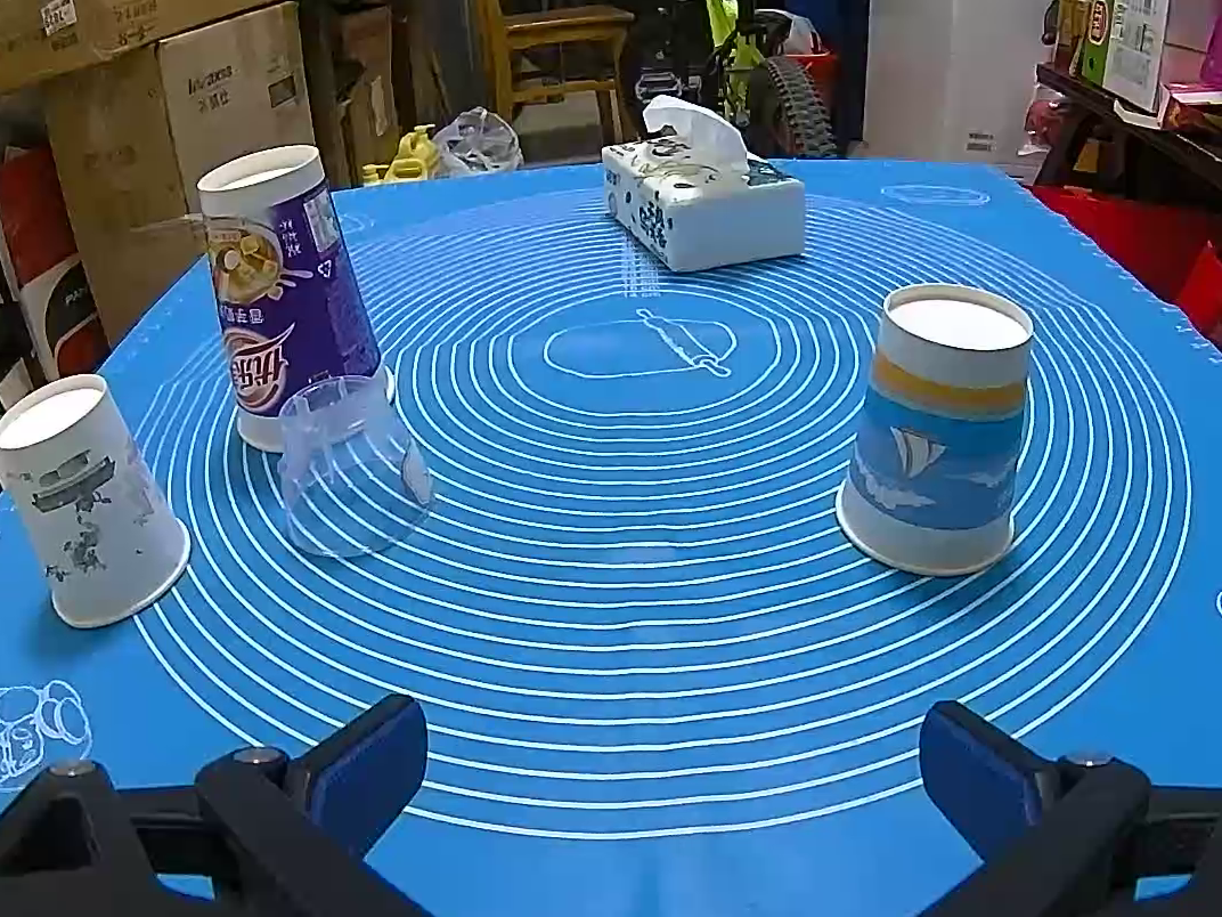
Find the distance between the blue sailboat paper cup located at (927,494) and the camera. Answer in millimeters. 274 millimeters.
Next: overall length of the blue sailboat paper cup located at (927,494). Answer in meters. 0.099 meters.
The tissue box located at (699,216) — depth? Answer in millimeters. 472 millimeters.
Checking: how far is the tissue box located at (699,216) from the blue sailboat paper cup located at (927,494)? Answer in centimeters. 26.6 centimeters.
